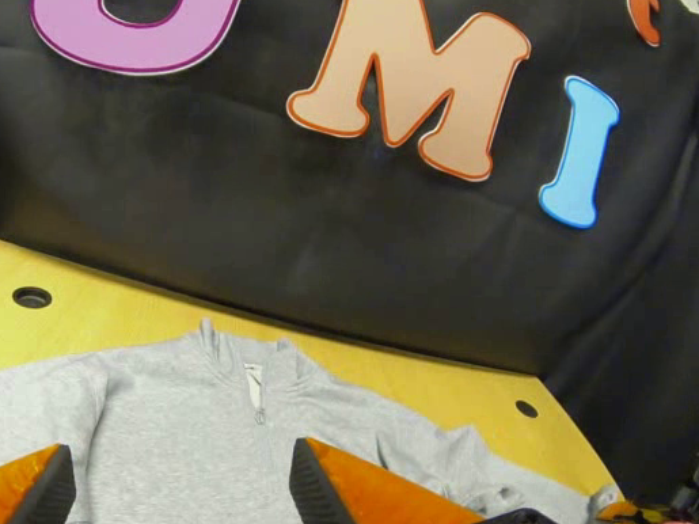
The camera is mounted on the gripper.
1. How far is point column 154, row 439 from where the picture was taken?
32.4 cm.
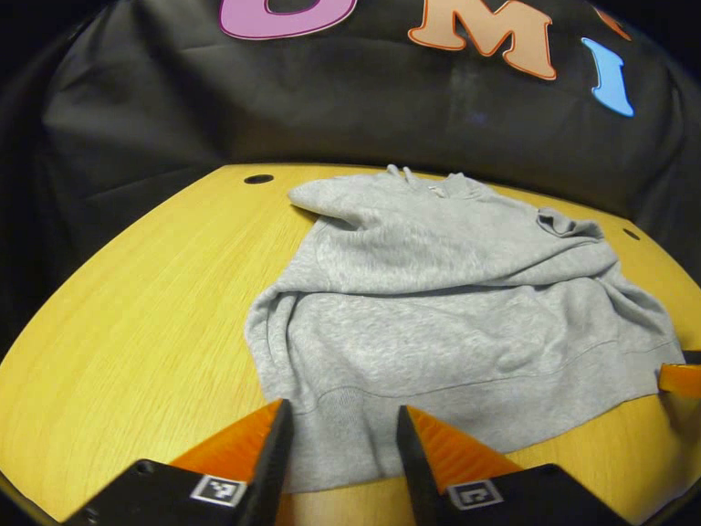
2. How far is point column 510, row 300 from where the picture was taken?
21.2 cm.
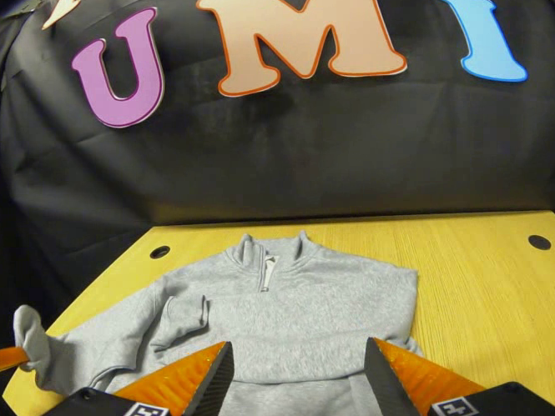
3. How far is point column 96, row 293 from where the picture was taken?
47.5 cm.
